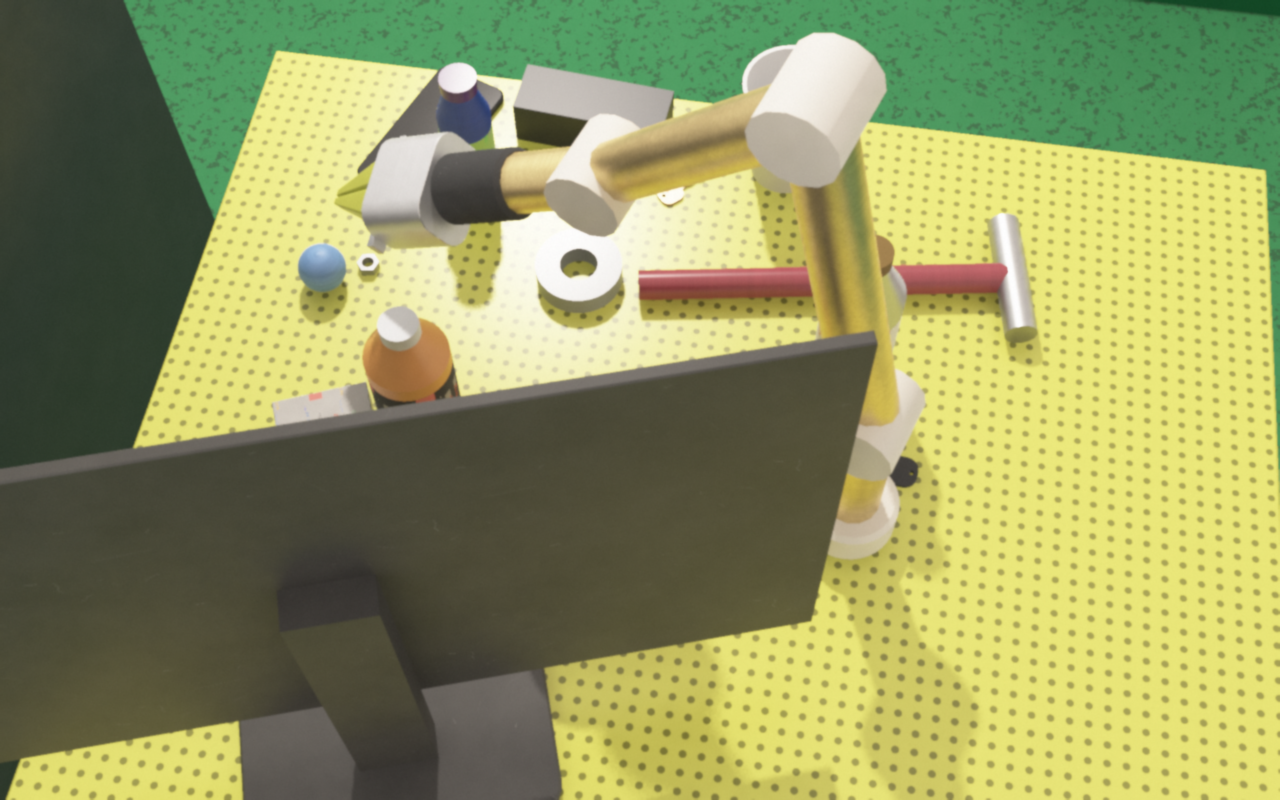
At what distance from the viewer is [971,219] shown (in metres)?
1.329

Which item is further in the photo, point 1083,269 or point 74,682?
point 1083,269

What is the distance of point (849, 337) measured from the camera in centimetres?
75.0

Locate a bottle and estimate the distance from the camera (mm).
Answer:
[408, 360], 1130 mm

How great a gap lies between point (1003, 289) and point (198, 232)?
0.871 meters

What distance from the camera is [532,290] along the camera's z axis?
4.254 feet

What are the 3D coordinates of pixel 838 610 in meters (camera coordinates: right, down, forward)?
(0.147, 0.156, 1.156)

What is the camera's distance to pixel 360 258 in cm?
130.3

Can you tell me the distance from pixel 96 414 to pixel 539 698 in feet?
1.996

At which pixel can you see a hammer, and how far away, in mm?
(916,277), 1271 mm

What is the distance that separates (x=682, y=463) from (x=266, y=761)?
1.475 ft

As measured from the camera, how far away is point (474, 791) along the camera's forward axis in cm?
108.2

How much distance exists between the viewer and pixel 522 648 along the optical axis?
39.90 inches

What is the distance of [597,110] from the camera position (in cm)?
133.3

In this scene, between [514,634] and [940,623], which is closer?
[514,634]

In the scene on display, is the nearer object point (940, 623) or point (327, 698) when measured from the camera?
point (327, 698)

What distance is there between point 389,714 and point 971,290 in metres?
0.590

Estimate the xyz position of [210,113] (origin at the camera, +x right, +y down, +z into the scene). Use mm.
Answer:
(-663, -442, 2409)

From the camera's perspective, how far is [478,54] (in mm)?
2464
